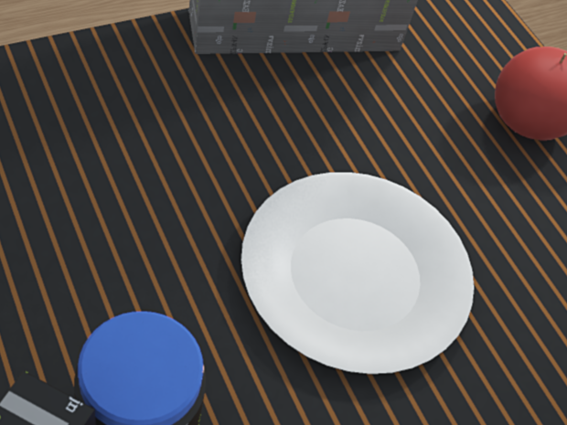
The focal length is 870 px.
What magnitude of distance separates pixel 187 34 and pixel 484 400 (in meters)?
0.42

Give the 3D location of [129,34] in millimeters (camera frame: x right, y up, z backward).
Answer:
(-142, 164, -800)

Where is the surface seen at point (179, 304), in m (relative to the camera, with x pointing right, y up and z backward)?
(-0.077, -0.068, -0.644)

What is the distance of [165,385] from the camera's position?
18.29 inches

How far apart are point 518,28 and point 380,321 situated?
1.269ft

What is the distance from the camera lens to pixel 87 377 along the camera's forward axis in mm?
460

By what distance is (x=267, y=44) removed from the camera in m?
0.80

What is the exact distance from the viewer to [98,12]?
210.2 cm

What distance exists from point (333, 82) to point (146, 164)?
19.7 cm

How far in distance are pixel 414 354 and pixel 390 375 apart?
23mm

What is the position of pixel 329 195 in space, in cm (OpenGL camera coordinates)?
(3.7, 1.4, -71.1)

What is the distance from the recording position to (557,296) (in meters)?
0.70

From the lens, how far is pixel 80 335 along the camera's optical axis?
61.8 centimetres

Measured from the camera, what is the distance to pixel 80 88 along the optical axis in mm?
754

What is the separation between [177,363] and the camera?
473mm

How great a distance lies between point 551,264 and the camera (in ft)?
2.35

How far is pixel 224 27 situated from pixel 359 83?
135 millimetres

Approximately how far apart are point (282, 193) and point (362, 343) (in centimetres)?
14.0
